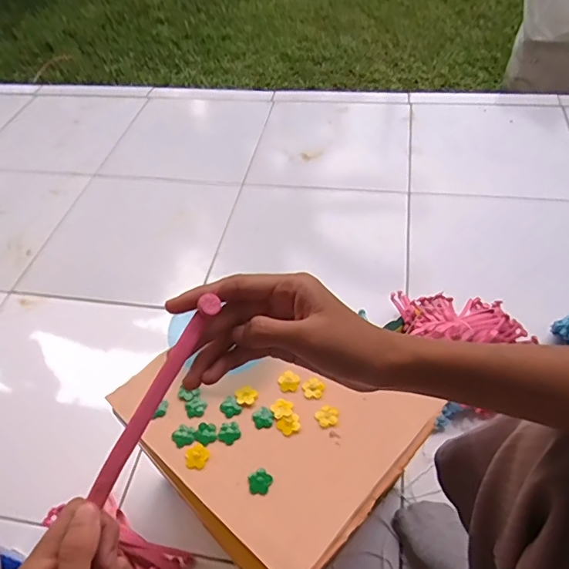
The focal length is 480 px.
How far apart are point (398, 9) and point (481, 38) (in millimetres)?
413

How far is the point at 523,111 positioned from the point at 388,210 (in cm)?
47.0

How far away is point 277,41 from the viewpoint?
2.091 m

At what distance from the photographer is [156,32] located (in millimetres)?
2186

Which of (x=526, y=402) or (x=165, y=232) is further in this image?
(x=165, y=232)

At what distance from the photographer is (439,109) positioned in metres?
1.251

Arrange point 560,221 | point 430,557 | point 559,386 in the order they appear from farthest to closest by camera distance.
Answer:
point 560,221 → point 430,557 → point 559,386

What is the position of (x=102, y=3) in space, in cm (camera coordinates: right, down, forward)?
(-90.0, -139.3, 236.8)

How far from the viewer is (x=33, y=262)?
1027 mm

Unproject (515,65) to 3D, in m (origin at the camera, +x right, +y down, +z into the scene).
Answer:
(0.730, -0.693, 1.510)

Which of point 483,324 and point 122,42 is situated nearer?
point 483,324

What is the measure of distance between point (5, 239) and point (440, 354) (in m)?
1.052

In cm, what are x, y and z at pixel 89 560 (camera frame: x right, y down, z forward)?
(-9.8, 13.8, 23.9)

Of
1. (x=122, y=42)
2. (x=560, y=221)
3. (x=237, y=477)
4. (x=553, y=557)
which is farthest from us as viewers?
(x=122, y=42)

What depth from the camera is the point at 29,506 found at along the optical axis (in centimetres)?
72.6

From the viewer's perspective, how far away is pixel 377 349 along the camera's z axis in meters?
0.279

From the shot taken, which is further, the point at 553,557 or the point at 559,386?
the point at 553,557

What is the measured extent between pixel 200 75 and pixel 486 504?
6.311ft

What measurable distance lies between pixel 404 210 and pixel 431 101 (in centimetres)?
38.5

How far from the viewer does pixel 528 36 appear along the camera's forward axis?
4.571ft

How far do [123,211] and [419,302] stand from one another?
738 millimetres

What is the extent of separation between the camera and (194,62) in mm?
2008

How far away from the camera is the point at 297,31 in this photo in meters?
2.161
